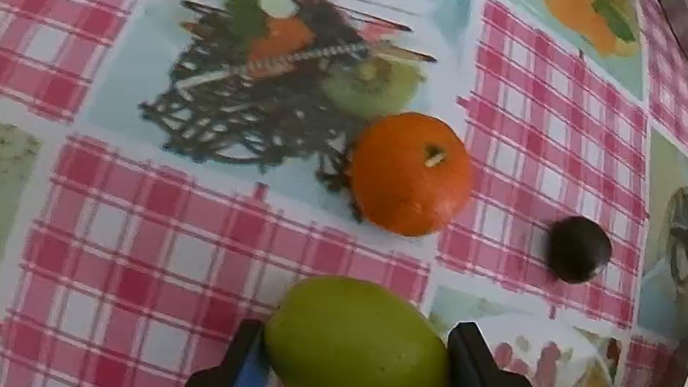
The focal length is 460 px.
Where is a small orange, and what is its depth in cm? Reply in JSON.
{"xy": [409, 166], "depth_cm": 12.2}
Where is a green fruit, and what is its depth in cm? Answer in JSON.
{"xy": [351, 350], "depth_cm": 10.1}
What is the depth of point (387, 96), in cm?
15.5
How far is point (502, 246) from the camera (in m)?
0.165
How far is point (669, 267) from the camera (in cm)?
21.2
